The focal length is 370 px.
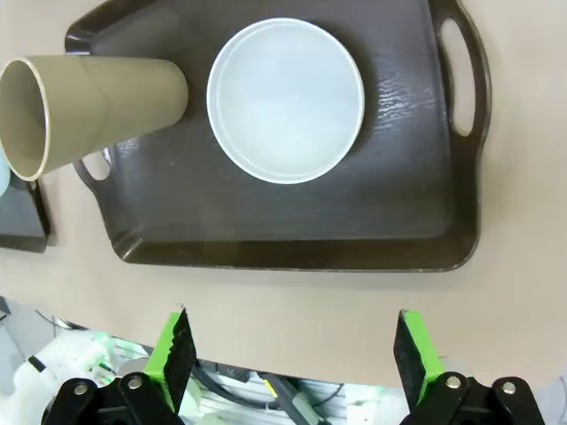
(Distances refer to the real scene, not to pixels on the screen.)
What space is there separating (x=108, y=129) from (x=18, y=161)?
0.078 meters

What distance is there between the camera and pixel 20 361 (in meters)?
3.318

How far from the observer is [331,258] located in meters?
0.318

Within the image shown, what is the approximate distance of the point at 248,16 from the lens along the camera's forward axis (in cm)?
28.5

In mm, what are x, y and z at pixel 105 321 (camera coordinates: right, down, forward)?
(-290, 177, 544)

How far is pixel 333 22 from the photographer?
0.263 m

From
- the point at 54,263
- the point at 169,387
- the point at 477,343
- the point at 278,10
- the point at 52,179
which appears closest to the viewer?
the point at 169,387

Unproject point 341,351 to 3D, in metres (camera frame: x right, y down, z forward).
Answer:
(0.061, 0.147, 0.376)

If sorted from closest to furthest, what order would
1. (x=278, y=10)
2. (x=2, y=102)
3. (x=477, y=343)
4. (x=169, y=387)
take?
(x=169, y=387), (x=2, y=102), (x=278, y=10), (x=477, y=343)

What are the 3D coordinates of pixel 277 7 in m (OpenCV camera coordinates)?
(-0.005, -0.166, 0.274)

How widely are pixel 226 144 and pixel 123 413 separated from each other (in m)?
0.222

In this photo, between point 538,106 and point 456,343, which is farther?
point 456,343

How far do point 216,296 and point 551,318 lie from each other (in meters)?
0.354

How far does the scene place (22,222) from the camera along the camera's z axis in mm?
553

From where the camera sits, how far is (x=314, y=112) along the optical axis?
0.290 metres

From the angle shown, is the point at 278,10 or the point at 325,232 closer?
the point at 278,10

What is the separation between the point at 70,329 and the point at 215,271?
0.683m

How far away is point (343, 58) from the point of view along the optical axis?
26.6 centimetres

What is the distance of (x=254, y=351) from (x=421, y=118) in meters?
0.317

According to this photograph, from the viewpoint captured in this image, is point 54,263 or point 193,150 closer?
point 193,150

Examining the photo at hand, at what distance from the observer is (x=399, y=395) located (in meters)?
0.516

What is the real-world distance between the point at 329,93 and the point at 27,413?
2.808 feet

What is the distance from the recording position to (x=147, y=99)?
11.06 inches
